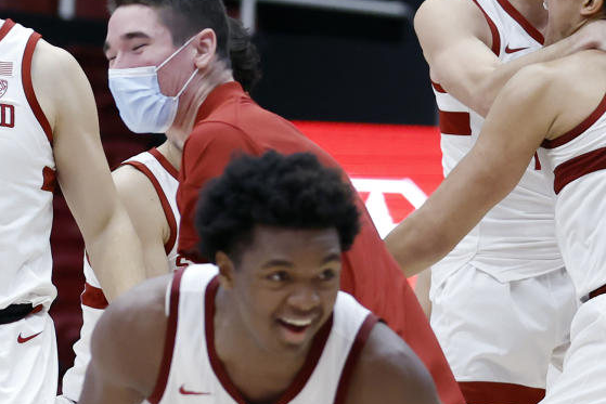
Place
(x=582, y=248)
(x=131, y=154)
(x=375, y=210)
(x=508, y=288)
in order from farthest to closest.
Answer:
(x=131, y=154) > (x=375, y=210) > (x=508, y=288) > (x=582, y=248)

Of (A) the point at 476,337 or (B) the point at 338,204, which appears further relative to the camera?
(A) the point at 476,337

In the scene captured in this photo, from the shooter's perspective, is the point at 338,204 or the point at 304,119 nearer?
the point at 338,204

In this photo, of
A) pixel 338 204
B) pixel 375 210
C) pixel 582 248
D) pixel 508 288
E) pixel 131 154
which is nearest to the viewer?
pixel 338 204

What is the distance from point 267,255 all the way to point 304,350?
1.23 feet

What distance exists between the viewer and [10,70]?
8248 millimetres

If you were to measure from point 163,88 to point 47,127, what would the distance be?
37 centimetres

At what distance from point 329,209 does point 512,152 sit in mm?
1861

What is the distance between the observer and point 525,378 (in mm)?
9029

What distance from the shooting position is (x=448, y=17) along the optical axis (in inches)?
360

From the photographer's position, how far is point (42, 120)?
8235 millimetres

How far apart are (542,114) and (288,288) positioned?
182 cm

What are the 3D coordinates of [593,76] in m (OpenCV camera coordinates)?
(0.73, -0.32, 7.39)

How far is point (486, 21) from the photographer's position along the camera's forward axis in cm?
923

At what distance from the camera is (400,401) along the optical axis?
233 inches

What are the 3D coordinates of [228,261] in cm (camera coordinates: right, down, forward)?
(-15, 12, 594)

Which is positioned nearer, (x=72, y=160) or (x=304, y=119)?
(x=72, y=160)

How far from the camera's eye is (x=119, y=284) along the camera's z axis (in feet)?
26.7

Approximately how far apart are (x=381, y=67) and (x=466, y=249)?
12.4 metres

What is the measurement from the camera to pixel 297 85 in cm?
2068

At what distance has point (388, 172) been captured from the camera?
1285 cm

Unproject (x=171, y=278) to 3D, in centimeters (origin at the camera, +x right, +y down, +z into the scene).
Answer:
(-28, 16, 622)

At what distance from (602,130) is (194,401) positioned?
5.20 ft
